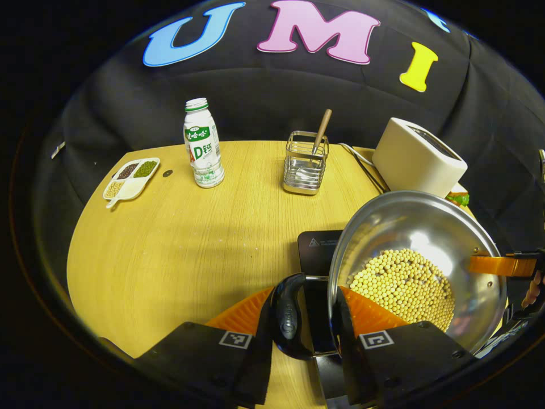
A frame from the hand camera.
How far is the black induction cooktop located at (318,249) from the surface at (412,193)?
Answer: 14.6cm
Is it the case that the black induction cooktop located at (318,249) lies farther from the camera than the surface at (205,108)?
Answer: No
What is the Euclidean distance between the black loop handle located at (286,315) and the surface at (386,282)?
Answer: 15.5cm
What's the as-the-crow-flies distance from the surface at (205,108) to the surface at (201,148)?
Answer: 8.1cm
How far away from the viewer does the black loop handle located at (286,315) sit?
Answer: 9.1cm
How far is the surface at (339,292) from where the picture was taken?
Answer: 11.4cm
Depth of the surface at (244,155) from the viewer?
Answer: 45.2cm
